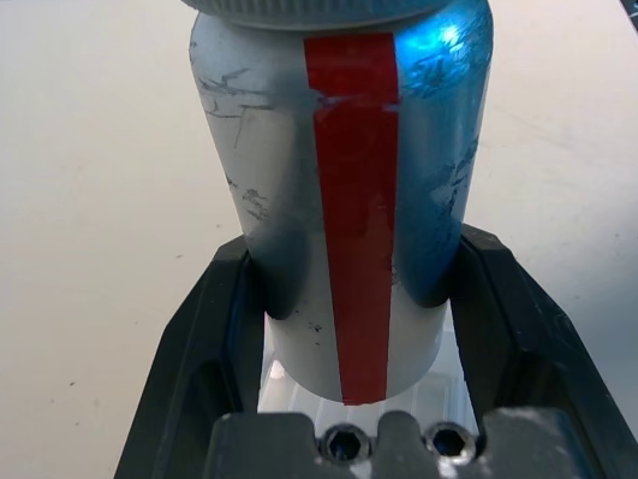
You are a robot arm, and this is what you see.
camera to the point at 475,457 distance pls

6.7 centimetres

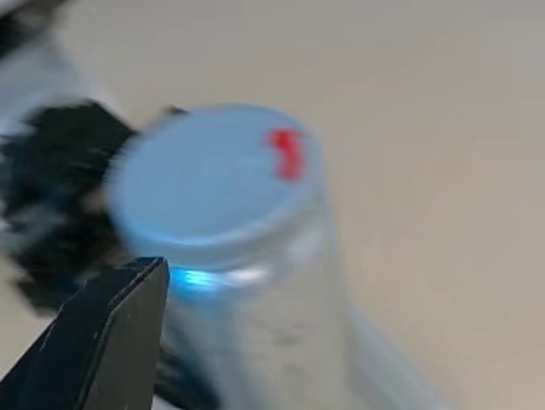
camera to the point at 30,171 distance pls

22.5 centimetres

